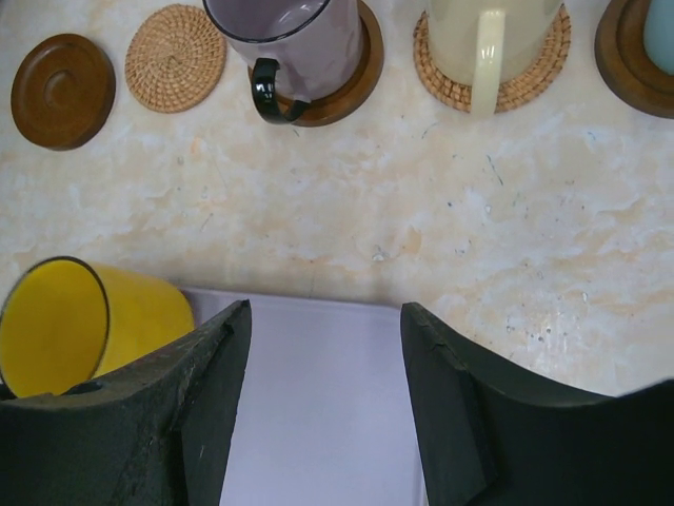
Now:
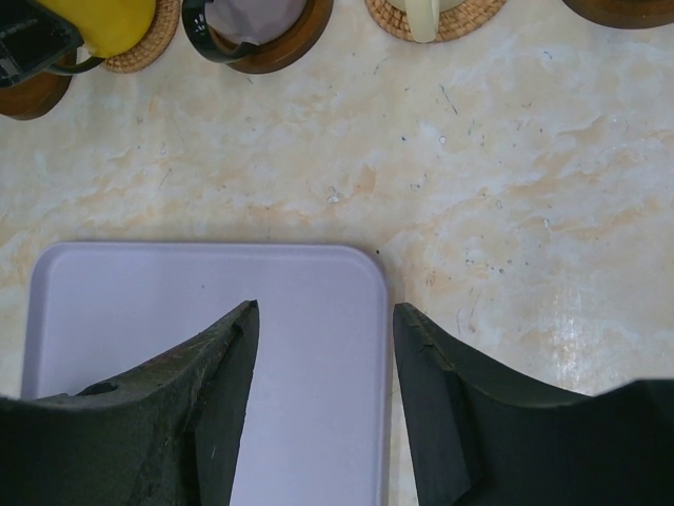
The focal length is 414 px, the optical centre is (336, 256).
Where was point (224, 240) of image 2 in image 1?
[266, 289]
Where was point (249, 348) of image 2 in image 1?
on the gripper
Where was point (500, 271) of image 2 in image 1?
[539, 339]
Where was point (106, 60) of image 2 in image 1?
[148, 99]
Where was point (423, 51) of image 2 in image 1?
[471, 120]
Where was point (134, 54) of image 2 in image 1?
[177, 95]
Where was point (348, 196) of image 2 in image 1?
[393, 256]
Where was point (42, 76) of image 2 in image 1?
[81, 110]
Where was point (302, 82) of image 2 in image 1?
[350, 139]
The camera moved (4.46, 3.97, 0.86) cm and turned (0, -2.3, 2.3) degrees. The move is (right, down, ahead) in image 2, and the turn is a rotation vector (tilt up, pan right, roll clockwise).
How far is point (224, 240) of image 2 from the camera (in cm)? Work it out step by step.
Same point in image 1: (266, 289)
Lens distortion: small
With the camera's turn undone = (266, 289) rotated by (0, 2.3, -2.3) degrees = (284, 291)
Disparity in x = 284 - 224 = 60 px
Pixels from centre = 284 - 336 = -52 px
Depth = (focal length * move right - pixels from centre * move ahead) / disparity = (414 * 4.46 - (-52) * 0.86) / 60 = (1846.44 - (-44.72)) / 60 = 1891.16 / 60 = 31.5 cm
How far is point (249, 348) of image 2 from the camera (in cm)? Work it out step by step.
Same point in image 1: it moves with the camera, so can't triangulate
Depth: about 13.7 cm
